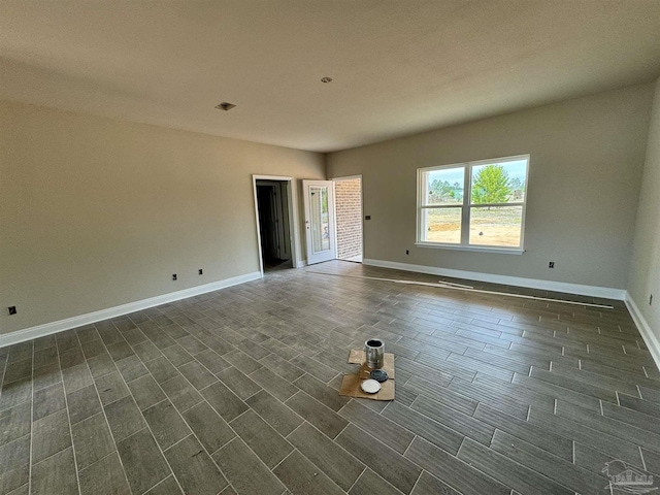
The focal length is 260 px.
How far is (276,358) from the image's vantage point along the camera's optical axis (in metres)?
2.59

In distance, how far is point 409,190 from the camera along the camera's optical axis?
543 cm

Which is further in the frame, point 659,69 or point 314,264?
point 314,264

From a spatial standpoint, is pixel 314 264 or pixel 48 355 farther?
pixel 314 264

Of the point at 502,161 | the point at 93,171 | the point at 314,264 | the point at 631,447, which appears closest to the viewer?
the point at 631,447

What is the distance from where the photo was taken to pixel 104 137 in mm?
3594

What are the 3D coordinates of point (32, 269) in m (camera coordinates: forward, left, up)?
(3.18, 3.63, -0.27)

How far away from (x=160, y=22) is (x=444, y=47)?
2218 mm

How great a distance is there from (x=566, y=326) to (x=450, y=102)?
10.1 feet

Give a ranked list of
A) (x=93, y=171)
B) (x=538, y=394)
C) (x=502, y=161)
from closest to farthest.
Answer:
(x=538, y=394), (x=93, y=171), (x=502, y=161)

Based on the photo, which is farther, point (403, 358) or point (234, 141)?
point (234, 141)

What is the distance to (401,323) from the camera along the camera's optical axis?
3207 mm

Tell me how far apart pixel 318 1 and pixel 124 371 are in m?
3.45

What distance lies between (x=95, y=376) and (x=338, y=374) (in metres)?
2.27

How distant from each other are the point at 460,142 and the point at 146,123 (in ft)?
16.8

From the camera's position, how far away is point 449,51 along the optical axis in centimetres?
229

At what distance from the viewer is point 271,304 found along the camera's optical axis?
4.06 m

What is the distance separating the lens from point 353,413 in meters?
1.87

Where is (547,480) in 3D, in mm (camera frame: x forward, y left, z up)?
(1365, -1138, -1219)

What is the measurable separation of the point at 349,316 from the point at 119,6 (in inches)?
136

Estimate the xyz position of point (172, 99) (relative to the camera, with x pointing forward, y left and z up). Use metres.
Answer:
(3.08, 1.86, 1.75)

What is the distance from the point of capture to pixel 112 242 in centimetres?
374

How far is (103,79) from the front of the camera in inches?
101
